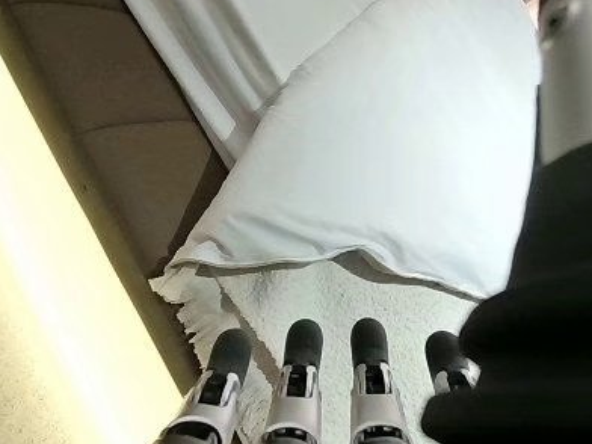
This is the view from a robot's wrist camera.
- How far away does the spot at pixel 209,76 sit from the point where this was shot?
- 0.699 m
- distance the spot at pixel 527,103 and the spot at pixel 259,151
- 0.807 m
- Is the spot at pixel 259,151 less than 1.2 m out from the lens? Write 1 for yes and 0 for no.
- 1
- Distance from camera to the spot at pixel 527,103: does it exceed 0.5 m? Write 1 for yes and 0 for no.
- 1
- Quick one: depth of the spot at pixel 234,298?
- 0.516 m
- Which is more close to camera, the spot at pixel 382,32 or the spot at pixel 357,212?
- the spot at pixel 357,212
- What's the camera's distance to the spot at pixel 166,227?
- 0.585 m
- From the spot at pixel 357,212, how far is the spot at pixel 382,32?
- 0.374 m
